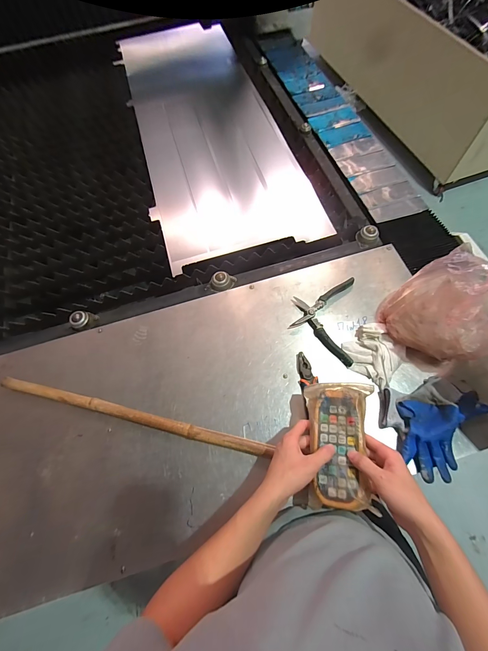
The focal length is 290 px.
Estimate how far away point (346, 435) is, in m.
0.489
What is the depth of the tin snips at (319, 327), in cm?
69.6
